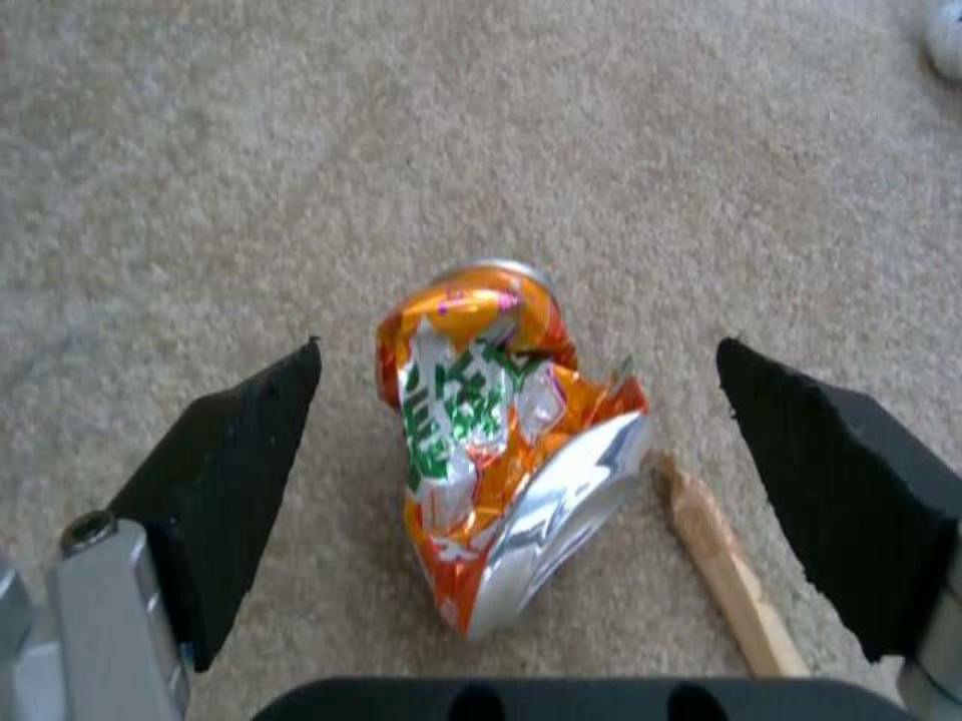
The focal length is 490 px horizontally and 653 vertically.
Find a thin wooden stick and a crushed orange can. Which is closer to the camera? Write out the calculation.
Thin wooden stick: pixel (728, 571), depth ≈ 16.2 cm
Crushed orange can: pixel (500, 442), depth ≈ 13.5 cm
Depths: 13.5 < 16.2
Closer: crushed orange can
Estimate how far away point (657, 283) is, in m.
0.230
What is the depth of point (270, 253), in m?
0.198
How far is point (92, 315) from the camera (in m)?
0.173
